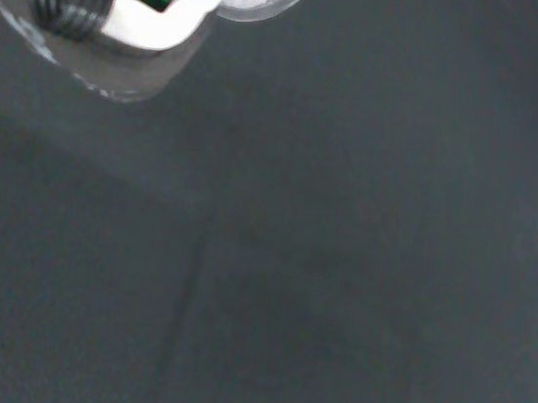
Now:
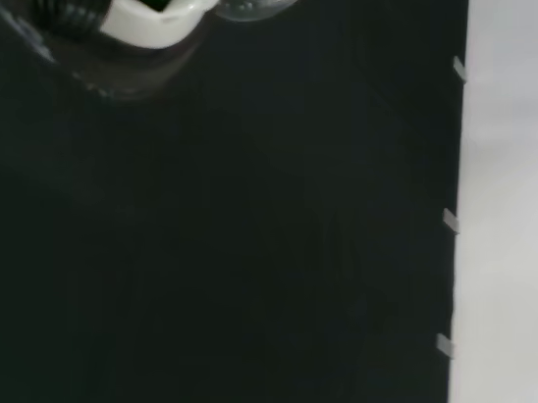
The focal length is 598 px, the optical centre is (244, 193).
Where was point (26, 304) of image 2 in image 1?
[88, 295]
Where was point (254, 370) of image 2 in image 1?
[339, 366]
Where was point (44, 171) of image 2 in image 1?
[102, 155]
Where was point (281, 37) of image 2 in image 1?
[357, 6]
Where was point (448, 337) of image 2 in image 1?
out of view
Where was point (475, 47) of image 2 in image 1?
out of view
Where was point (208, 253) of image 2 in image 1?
[283, 240]
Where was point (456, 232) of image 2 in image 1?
out of view
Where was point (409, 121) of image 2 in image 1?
[509, 92]
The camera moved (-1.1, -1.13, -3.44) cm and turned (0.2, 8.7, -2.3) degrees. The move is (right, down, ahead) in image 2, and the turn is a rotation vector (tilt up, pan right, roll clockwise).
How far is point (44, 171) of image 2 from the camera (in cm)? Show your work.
Same point in image 1: (102, 155)
Lens distortion: small
With the camera's turn undone = (102, 155) rotated by (-0.2, -8.7, 2.3) degrees = (3, 147)
Disparity in x = 3 - 44 = -41 px
Pixels from centre = 3 - 244 = -241 px
Depth = (focal length * move right - pixels from centre * move ahead) / disparity = (598 * (-1.1) - (-241) * (-3.44)) / (-41) = (-657.8 - 829.04) / (-41) = -1486.84 / (-41) = 36.3 cm
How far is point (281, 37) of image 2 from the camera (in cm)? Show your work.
Same point in image 1: (357, 6)
Lens distortion: small
With the camera's turn undone = (357, 6) rotated by (-0.2, -8.7, 2.3) degrees = (272, 14)
Disparity in y = 14 - 37 = -23 px
Pixels from centre = 14 - 193 = -179 px
Depth = (focal length * move down - pixels from centre * move ahead) / disparity = (598 * (-1.13) - (-179) * (-3.44)) / (-23) = (-675.74 - 615.76) / (-23) = -1291.5 / (-23) = 56.2 cm
